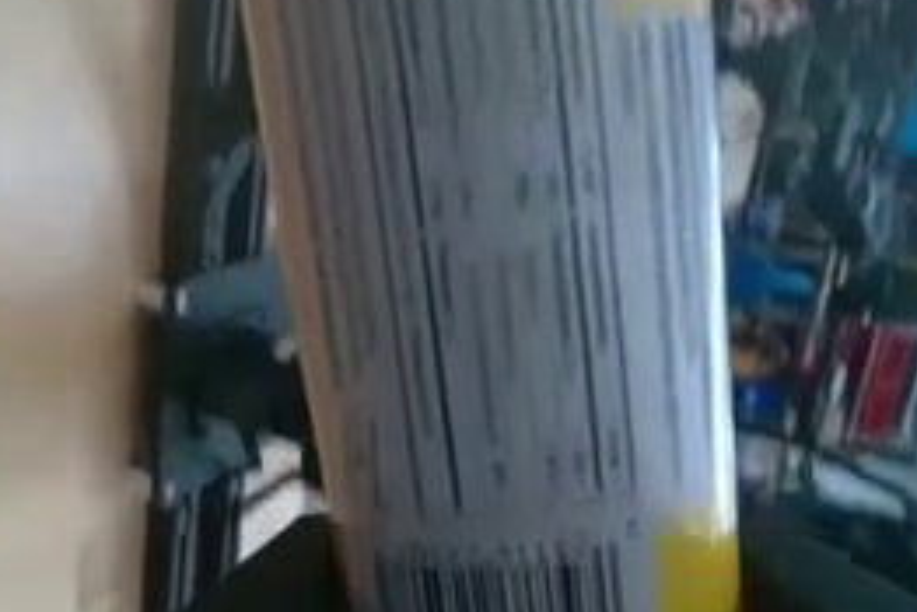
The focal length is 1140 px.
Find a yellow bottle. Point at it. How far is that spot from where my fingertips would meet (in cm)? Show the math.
Where the fingertips would meet: pixel (508, 571), depth ≈ 10.9 cm
Yellow bottle: pixel (488, 243), depth ≈ 8.0 cm
Ahead = object depth − fingertip depth = 8.0 − 10.9 = -2.9 cm
Right of the fingertips ≈ -0.4 cm
Down from the fingertips ≈ -2.8 cm
Straight-line distance = √(ahead² + right² + down²) = √((-2.9)² + (-0.4)² + (-2.8)²) = 4.1 cm
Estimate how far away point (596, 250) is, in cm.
8.0
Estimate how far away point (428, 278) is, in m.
0.081
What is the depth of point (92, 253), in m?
0.553
